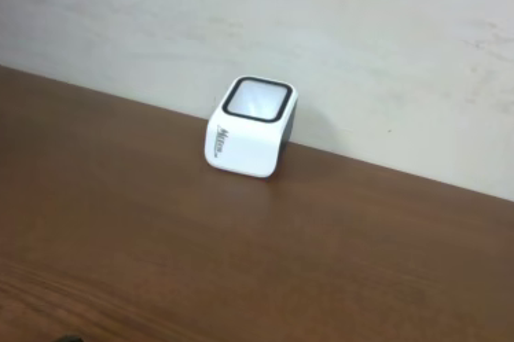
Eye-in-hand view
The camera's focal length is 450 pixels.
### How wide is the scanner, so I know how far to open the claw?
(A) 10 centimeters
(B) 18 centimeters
A

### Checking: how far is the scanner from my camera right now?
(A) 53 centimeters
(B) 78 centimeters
A

